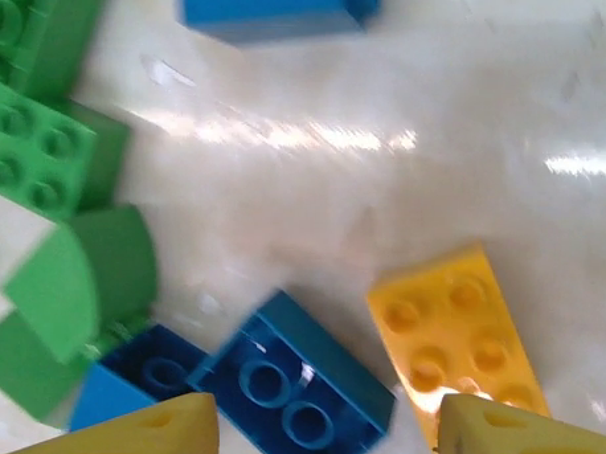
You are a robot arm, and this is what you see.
- What 3D move, in the hand's own frame, puts the fingertips on the green brick located at x=48, y=156?
- It needs 78 millimetres left, 26 millimetres up and 70 millimetres forward.
- Is the orange-yellow block located at x=441, y=317 less than 30 millimetres from where the fingers end?
- No.
